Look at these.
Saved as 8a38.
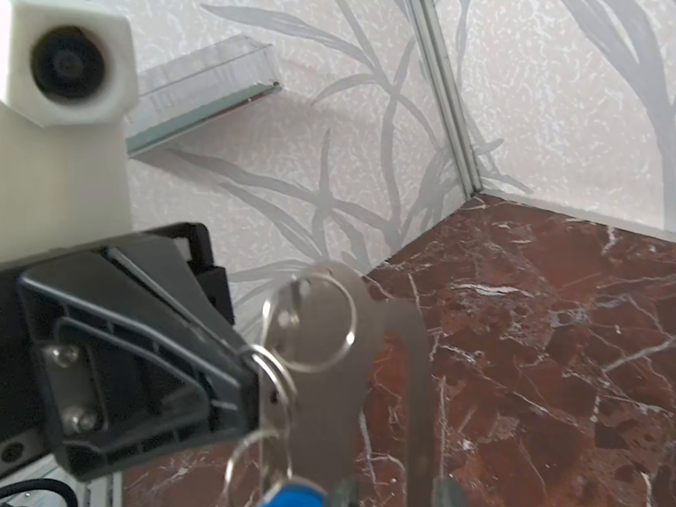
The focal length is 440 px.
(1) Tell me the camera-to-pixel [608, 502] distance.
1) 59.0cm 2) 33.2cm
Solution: 2
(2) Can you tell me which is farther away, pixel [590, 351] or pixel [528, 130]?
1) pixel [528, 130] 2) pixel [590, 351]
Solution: 1
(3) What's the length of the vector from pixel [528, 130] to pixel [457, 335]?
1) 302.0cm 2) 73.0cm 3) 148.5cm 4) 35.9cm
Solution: 4
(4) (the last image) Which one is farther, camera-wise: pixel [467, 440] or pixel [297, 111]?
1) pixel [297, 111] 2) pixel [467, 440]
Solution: 1
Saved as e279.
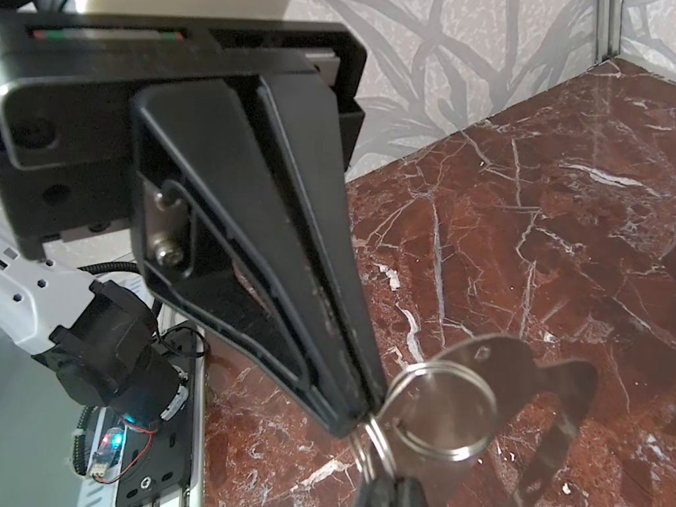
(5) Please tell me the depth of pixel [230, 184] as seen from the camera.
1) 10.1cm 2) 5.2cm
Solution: 1
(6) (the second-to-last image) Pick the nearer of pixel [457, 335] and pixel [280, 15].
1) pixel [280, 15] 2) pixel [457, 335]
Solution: 2
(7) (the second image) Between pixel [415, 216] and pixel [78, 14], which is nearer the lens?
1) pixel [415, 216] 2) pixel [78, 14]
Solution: 2
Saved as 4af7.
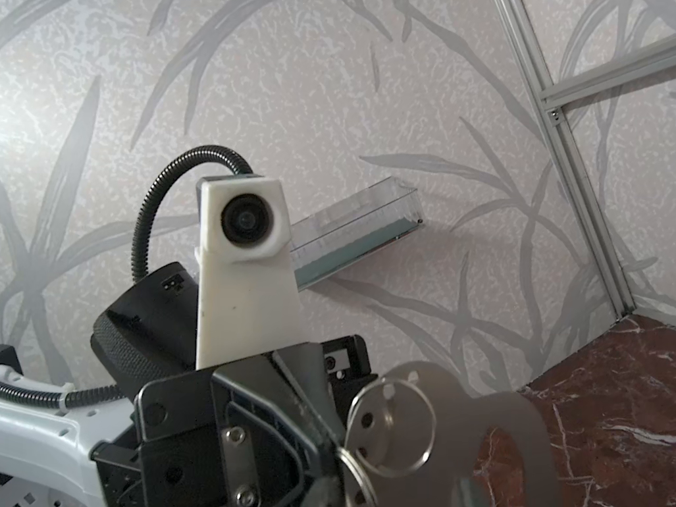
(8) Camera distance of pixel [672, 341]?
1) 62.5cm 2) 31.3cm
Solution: 1
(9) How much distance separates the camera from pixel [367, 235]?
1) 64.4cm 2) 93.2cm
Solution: 1
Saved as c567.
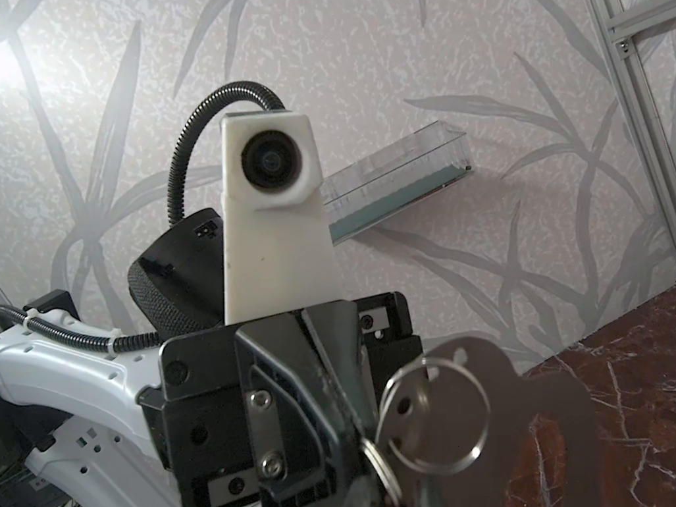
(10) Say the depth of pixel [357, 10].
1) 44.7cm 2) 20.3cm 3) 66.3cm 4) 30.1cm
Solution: 3
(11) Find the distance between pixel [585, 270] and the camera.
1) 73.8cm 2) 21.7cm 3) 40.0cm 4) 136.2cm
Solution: 1
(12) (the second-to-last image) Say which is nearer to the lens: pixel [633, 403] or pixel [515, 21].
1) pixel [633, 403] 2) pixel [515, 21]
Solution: 1
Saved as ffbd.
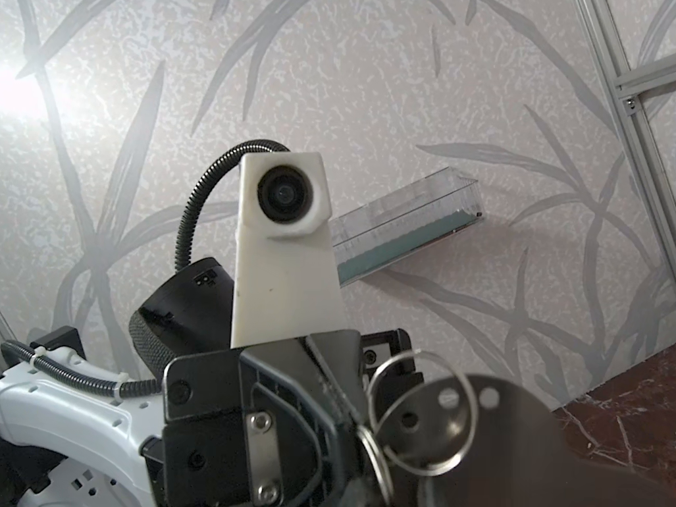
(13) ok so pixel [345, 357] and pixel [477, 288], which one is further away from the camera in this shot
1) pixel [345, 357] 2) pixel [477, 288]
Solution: 2
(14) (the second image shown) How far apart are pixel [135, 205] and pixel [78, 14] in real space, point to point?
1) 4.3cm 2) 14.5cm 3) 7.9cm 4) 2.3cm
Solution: 1
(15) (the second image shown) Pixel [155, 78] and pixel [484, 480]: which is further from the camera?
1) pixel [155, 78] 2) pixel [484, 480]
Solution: 2
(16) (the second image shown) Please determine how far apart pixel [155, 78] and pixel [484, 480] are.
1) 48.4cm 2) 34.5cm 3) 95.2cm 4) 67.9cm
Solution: 2
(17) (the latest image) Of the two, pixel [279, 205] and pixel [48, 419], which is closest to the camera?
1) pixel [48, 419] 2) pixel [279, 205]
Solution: 2
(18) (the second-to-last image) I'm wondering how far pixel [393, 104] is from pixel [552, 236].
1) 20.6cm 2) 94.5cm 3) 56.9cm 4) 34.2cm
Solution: 4
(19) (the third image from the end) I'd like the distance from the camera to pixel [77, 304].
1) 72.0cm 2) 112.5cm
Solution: 1
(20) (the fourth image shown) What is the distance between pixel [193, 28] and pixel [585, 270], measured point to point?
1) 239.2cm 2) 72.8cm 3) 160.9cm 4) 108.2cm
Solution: 2
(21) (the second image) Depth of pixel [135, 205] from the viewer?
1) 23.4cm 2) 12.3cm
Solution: 2
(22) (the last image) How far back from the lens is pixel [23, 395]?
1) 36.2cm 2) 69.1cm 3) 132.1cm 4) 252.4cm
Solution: 1
